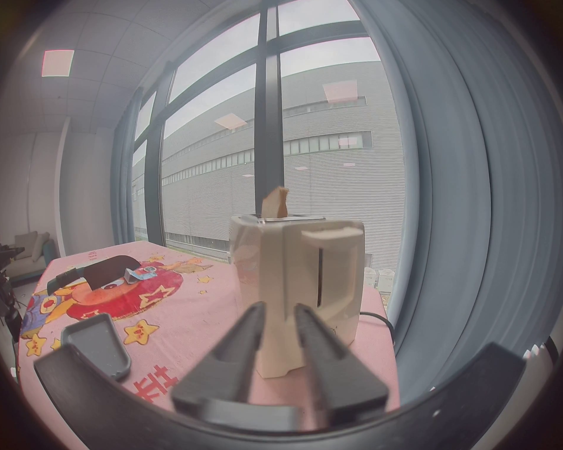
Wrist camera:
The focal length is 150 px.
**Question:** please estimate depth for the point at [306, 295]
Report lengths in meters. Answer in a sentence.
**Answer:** Looking through the camera, the point at [306, 295] is about 0.120 m away.

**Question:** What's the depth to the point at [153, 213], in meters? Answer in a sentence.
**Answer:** The point at [153, 213] has a depth from the camera of 1.352 m.

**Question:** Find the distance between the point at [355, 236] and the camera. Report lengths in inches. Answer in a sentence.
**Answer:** From where the picture was taken, the point at [355, 236] is about 4.4 in away.

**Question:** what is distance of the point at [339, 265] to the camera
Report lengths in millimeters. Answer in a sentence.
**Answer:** The estimated depth of the point at [339, 265] from the camera is 134 mm.

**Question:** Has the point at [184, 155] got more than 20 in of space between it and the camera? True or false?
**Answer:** True.

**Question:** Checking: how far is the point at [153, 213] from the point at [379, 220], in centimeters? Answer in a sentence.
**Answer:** The real-world distance between the point at [153, 213] and the point at [379, 220] is approximately 194.2 cm.

